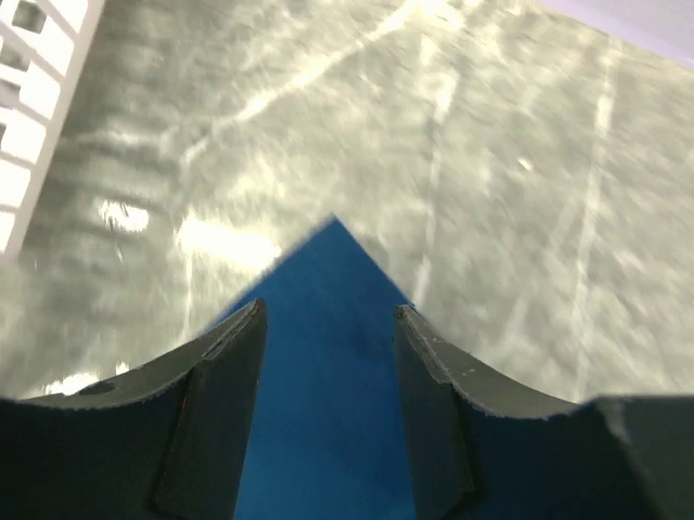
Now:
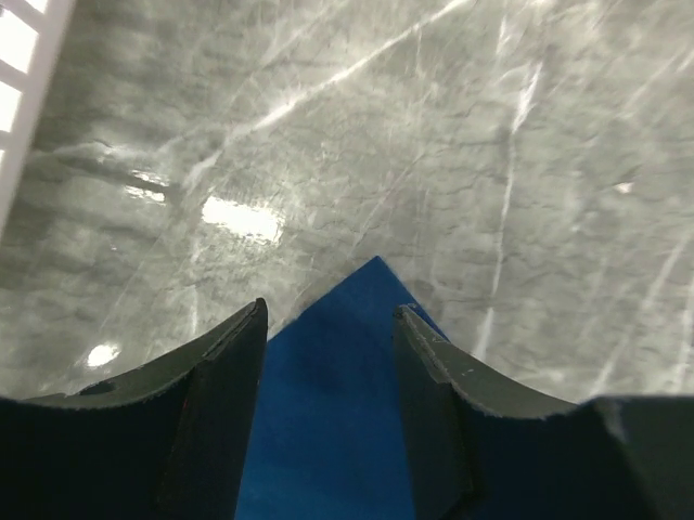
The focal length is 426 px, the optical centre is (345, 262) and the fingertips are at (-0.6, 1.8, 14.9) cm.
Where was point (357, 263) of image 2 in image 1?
[319, 223]
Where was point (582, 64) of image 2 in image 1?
[487, 70]
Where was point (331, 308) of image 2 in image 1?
[299, 260]
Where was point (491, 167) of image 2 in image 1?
[421, 147]
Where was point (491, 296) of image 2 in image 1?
[425, 248]
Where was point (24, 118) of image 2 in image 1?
[59, 112]
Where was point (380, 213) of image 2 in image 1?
[335, 184]
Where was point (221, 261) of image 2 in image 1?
[210, 224]
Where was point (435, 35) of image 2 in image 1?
[374, 49]
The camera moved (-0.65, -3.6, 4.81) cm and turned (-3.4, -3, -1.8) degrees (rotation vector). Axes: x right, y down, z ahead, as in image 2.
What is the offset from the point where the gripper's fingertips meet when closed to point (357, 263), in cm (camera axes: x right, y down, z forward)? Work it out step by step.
In image 1: (319, 223)
Lens distortion: small
Without the rotation = (319, 223) rotated by (3.4, 3, 1.8) degrees = (343, 197)
Disparity in y = 197 - 263 = -66 px
Pixels from centre = 197 - 262 = -65 px
Depth = (focal length × move down - pixels from centre × move ahead) / disparity = (426 × (-3.6) - (-65) × 4.81) / (-66) = (-1533.6 - (-312.65)) / (-66) = -1220.95 / (-66) = 18.5 cm
Right of the camera = (x - centre x) × depth / focal length = (357 - 345) × 18.5 / 426 = 0.5 cm
Down from the camera = (y - centre y) × depth / focal length = (263 - 262) × 18.5 / 426 = 0.0 cm
From the fingertips = (right, down, depth) - fingertips = (0.5, 0.0, 18.5) - (-0.6, 1.8, 14.9) = (1.1, -1.8, 3.6) cm
Between the fingers? no
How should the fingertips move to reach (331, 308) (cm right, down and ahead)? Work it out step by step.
In image 1: (299, 260)
Lens distortion: small
Without the rotation = (299, 260) rotated by (3.4, 3, 1.8) degrees = (322, 234)
Disparity in y = 234 - 308 = -74 px
Pixels from centre = 234 - 262 = -28 px
Depth = (focal length × move down - pixels from centre × move ahead) / disparity = (426 × (-3.6) - (-28) × 4.81) / (-74) = (-1533.6 - (-134.68)) / (-74) = -1398.92 / (-74) = 18.9 cm
Right of the camera = (x - centre x) × depth / focal length = (331 - 345) × 18.9 / 426 = -0.6 cm
Down from the camera = (y - centre y) × depth / focal length = (308 - 262) × 18.9 / 426 = 2.0 cm
From the fingertips = (right, down, depth) - fingertips = (-0.6, 2.0, 18.9) - (-0.6, 1.8, 14.9) = (0.0, 0.2, 4.0) cm
Between the fingers? no
